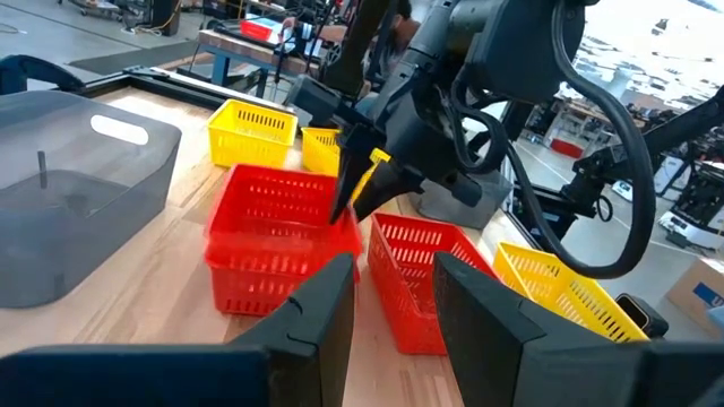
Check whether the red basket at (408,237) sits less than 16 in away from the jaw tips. Yes
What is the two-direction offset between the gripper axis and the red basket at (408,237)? Right 1.5 in and down 4.7 in
